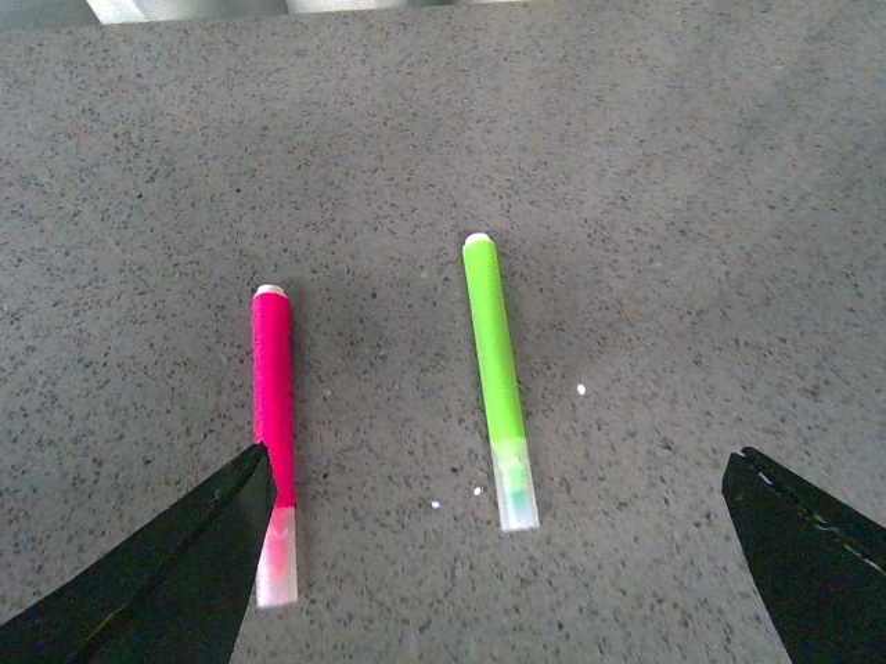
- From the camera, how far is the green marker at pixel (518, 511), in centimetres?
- roughly 21.6 centimetres
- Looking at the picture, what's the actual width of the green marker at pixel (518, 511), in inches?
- roughly 0.5 inches
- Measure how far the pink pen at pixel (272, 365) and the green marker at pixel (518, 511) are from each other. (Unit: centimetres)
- roughly 11.7 centimetres
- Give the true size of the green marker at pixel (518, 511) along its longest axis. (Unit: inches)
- roughly 5.1 inches
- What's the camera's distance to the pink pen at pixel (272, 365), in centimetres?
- roughly 23.2 centimetres
